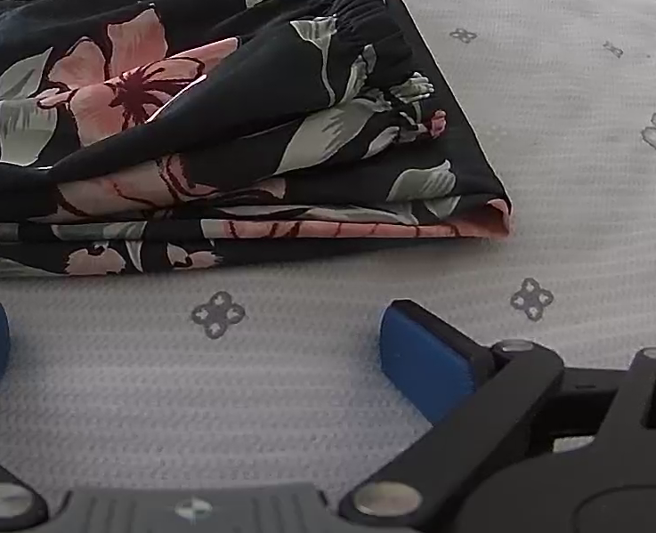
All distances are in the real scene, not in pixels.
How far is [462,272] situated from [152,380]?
0.085 meters

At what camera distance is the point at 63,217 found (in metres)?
0.159

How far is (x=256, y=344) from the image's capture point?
0.155 metres

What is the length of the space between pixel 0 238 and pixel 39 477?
6.6cm

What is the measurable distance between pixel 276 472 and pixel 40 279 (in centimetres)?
7.8

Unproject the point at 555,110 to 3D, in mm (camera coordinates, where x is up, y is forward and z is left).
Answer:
(56, 244, -90)

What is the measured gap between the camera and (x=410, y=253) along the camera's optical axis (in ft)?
0.591

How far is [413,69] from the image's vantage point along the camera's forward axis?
0.198m

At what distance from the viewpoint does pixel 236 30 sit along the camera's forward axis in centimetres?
23.7

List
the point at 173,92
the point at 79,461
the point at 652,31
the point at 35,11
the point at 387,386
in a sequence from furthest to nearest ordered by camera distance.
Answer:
the point at 652,31 → the point at 35,11 → the point at 173,92 → the point at 387,386 → the point at 79,461

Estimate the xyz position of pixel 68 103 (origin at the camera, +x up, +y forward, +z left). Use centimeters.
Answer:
(5.0, 19.2, 8.1)

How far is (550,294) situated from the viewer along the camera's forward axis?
0.574 ft

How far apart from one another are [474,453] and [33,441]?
0.098 metres

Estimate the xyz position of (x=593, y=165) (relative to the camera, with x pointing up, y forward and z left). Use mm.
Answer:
(32, 219, -94)

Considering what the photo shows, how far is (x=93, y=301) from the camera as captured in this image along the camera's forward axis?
0.157 metres

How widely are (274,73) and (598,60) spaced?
18.1cm

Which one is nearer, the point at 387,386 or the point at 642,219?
the point at 387,386

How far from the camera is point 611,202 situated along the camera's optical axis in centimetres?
20.6

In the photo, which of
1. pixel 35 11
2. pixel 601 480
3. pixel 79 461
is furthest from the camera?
pixel 35 11

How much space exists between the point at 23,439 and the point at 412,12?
9.86 inches

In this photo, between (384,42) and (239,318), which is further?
(384,42)

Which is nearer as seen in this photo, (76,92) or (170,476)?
(170,476)

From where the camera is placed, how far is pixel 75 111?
191 millimetres
